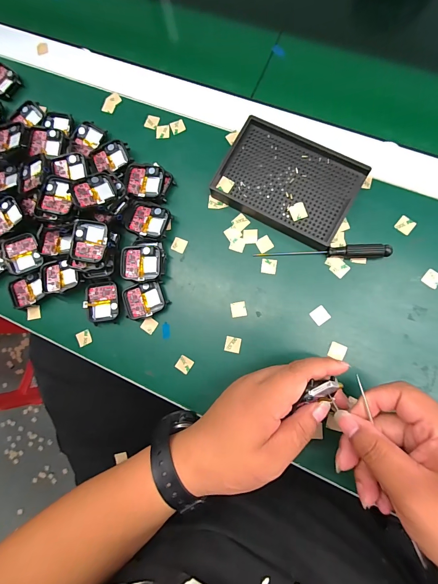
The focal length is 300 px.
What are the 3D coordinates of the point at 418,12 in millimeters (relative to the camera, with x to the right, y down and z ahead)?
(465, -651, 691)

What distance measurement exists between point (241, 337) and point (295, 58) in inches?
13.18

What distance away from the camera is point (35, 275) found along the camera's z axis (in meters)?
0.34

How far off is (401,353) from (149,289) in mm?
261

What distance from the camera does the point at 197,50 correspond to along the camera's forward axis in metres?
0.88

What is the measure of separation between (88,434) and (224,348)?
0.936 feet

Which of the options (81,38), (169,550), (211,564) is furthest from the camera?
(81,38)

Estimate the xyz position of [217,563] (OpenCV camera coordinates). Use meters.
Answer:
(-0.001, 0.205, 0.224)

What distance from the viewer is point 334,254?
29.6cm

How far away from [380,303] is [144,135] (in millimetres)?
321

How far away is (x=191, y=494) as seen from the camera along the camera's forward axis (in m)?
0.23

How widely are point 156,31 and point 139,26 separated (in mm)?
69

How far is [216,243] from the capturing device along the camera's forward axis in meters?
0.32

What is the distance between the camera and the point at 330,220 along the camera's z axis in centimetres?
29.7

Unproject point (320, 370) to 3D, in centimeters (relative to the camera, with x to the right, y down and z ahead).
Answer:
(7.9, 6.1, 23.2)

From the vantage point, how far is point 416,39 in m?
0.73

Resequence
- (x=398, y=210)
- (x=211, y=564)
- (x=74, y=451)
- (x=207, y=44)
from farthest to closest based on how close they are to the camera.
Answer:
(x=207, y=44)
(x=74, y=451)
(x=398, y=210)
(x=211, y=564)

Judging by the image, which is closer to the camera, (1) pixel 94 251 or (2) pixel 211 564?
(2) pixel 211 564

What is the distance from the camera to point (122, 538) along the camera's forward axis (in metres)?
0.24

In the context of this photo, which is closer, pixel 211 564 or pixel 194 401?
pixel 211 564

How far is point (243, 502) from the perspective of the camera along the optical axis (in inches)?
10.78

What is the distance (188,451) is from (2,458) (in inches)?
46.81

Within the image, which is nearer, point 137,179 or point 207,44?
point 137,179
